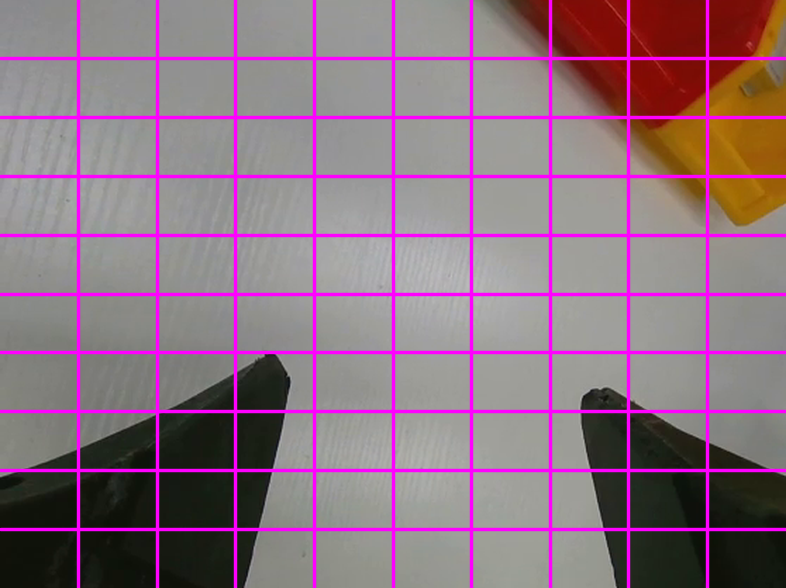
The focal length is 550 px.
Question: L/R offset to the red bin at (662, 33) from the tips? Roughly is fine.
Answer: 14 cm right.

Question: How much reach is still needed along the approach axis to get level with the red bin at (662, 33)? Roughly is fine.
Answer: Roughly 29 cm.

